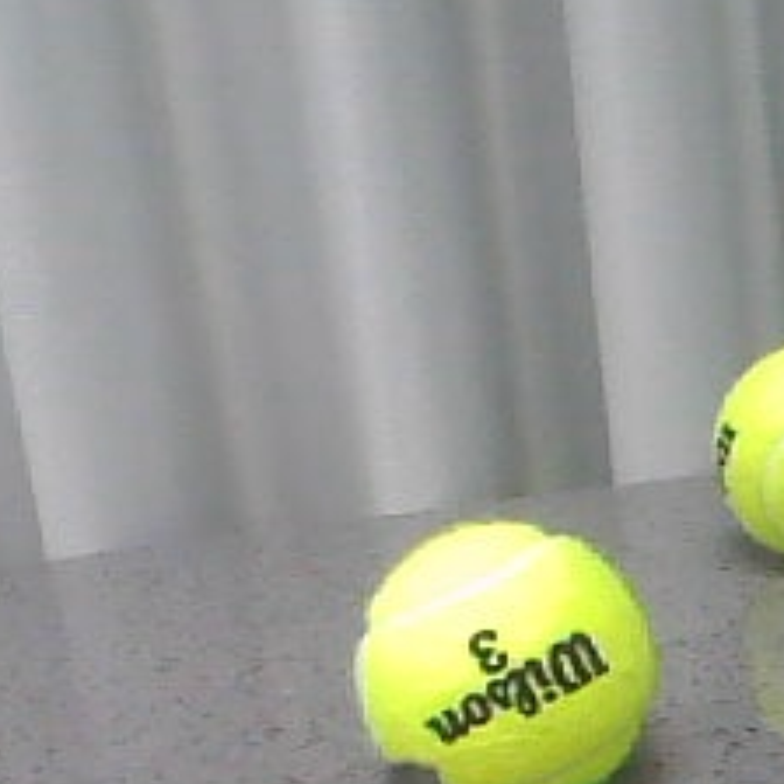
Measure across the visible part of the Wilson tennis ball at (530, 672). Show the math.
Physical span ≈ 6.5 cm
Edges: (366, 625), (648, 706)
Apparent span = sqrt((648 - 366)^2 + (706 - 625)^2) = 293 px
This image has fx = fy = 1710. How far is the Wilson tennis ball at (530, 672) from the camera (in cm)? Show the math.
Distance = focal length * physical span / apparent span = 1710 * 6.5 / 293 = 37.9 cm
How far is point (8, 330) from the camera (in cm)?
65.6
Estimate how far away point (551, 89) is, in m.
0.641
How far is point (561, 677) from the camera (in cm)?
36.6
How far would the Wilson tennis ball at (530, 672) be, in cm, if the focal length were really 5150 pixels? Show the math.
Distance = focal length * physical span / apparent span = 5150 * 6.5 / 293 = 114.2 cm
